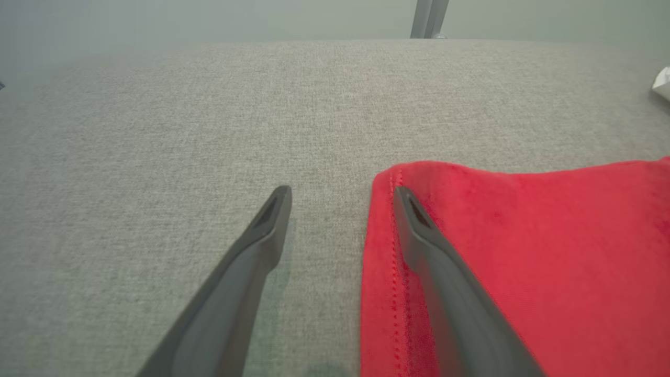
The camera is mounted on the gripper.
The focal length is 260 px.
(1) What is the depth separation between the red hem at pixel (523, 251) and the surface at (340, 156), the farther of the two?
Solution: By about 3.9 centimetres.
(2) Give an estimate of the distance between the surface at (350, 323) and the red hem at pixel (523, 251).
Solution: I get 7.8 centimetres.
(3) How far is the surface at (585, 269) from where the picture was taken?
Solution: Around 10.0 centimetres.
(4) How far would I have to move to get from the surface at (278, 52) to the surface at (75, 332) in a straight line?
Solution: About 23.2 centimetres apart.
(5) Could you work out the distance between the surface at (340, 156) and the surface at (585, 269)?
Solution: Straight line: 12.1 centimetres.
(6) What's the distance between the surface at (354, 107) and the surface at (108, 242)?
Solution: Roughly 15.4 centimetres.
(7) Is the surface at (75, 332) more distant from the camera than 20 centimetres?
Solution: nope
